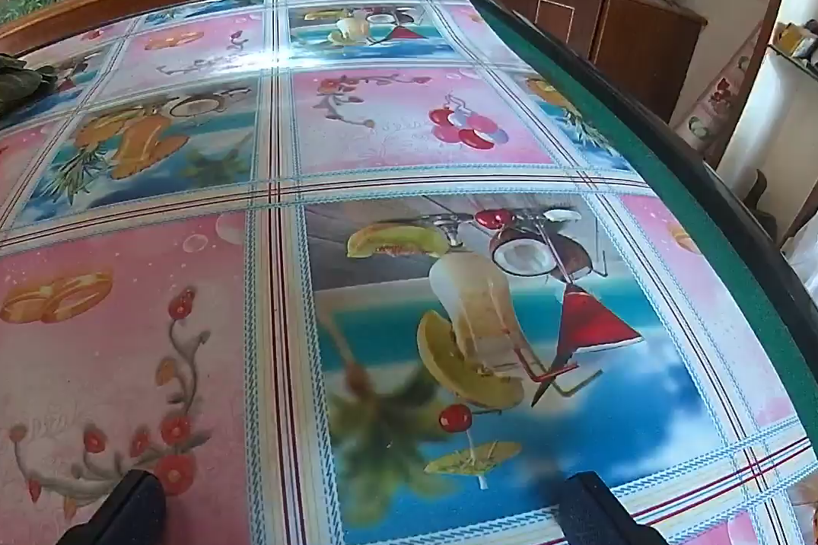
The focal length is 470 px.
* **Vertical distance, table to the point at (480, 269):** 0.000 meters
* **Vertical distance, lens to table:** 0.112 meters
